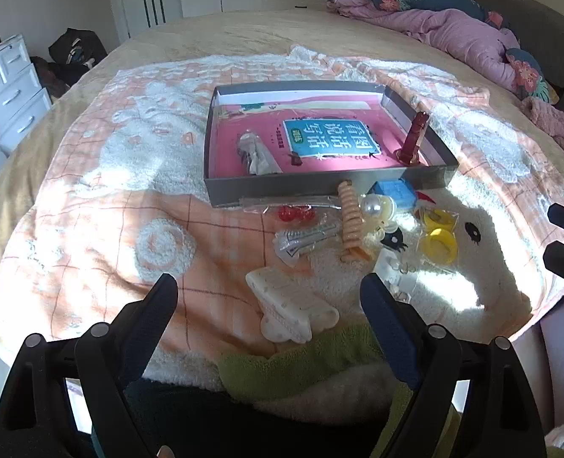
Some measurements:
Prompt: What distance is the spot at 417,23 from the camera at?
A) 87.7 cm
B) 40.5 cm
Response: A)

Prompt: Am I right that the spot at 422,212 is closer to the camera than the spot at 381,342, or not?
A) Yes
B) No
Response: B)

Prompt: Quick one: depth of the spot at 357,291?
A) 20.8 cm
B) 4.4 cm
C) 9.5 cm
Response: A)

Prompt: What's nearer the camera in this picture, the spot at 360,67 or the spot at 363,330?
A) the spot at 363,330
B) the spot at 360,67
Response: A)

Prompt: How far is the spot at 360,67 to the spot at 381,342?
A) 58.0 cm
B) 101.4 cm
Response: A)

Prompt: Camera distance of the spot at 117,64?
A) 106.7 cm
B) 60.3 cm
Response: B)

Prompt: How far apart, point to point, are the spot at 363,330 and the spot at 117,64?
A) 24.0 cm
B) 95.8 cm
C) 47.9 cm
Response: B)

